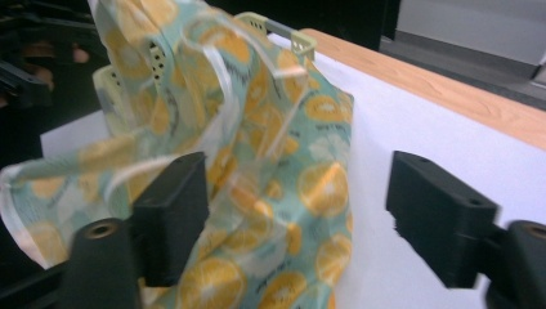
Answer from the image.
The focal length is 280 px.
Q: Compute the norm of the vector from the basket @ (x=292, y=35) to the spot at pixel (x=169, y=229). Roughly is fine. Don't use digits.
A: Forty-two centimetres.
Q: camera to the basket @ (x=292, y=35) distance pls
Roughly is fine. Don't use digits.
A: Forty-three centimetres.
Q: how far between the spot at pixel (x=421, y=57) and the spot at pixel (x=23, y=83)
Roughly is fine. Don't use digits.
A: One hundred eighty-six centimetres.
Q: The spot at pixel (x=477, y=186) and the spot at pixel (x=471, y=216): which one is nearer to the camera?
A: The spot at pixel (x=471, y=216).
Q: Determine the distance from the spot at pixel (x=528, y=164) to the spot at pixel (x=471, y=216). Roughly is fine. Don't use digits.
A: Thirty-two centimetres.
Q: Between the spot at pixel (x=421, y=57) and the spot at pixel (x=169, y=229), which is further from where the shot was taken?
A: The spot at pixel (x=421, y=57).
